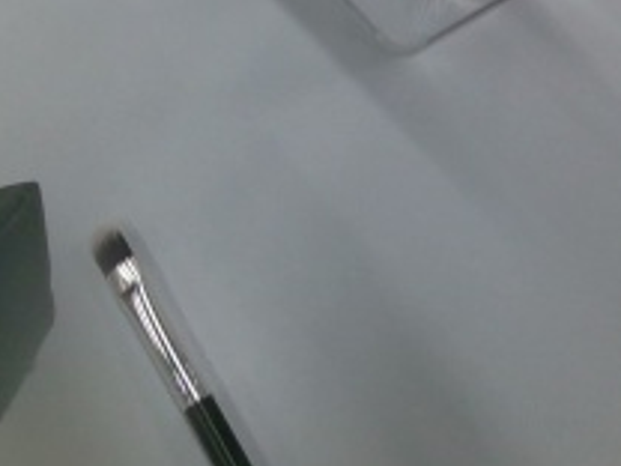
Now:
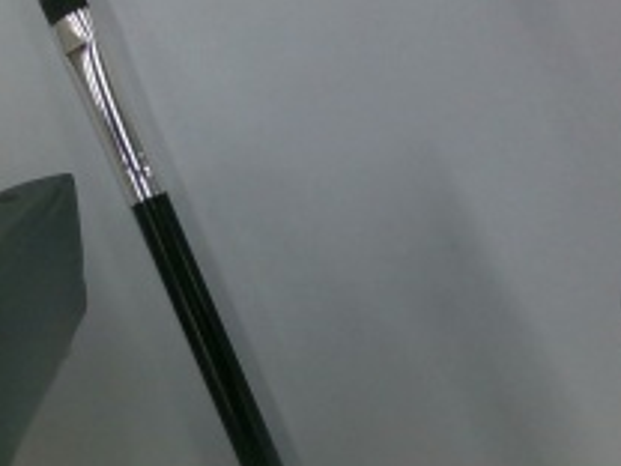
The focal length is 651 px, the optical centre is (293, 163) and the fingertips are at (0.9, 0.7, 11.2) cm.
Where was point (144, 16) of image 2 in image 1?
[178, 255]
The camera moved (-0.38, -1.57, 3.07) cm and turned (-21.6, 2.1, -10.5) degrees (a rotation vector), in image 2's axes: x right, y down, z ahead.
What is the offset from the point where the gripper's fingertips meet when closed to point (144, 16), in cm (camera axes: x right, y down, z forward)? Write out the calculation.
Same point in image 1: (178, 255)
Lens distortion: small
Corrected for the turn = (178, 255) rotated by (21.6, -2.1, 10.5) degrees = (158, -19)
Parallax in y = -19 - 16 = -35 px
Pixels from centre = -19 - 163 = -182 px
Depth = (focal length · move down - pixels from centre · move ahead) / parallax = (651 · (-1.57) - (-182) · 3.07) / (-35) = (-1022.07 - (-558.74)) / (-35) = -463.33 / (-35) = 13.2 cm
Right of the camera = (x - centre x) · depth / focal length = (144 - 293) · 13.2 / 651 = -3.0 cm
Down from the camera = (y - centre y) · depth / focal length = (16 - 163) · 13.2 / 651 = -3.0 cm
Offset = (right, down, depth) - fingertips = (-3.0, -3.0, 13.2) - (0.9, 0.7, 11.2) = (-3.9, -3.7, 2.0) cm
If I closed now, would that point be between the fingertips? no
